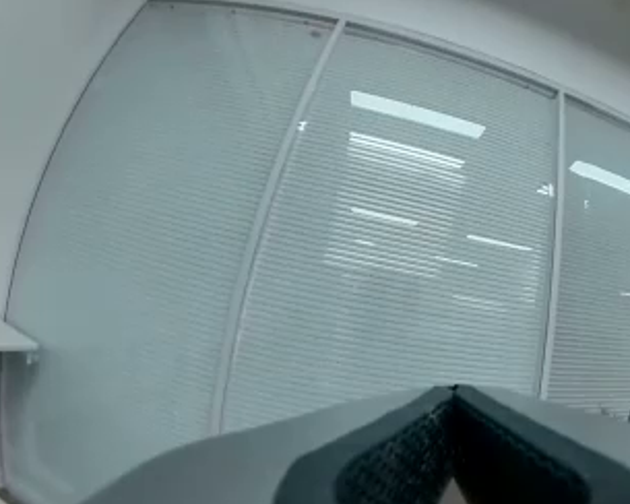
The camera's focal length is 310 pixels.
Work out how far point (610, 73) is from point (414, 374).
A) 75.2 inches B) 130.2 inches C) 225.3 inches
A
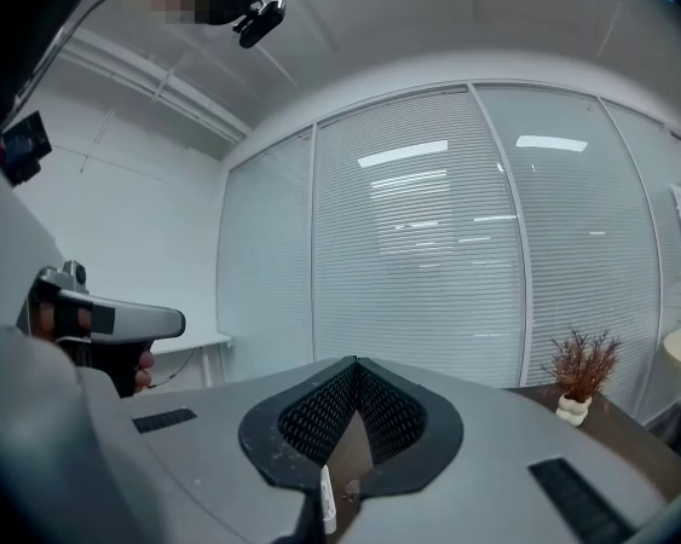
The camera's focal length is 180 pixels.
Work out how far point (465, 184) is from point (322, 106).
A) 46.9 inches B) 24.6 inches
A
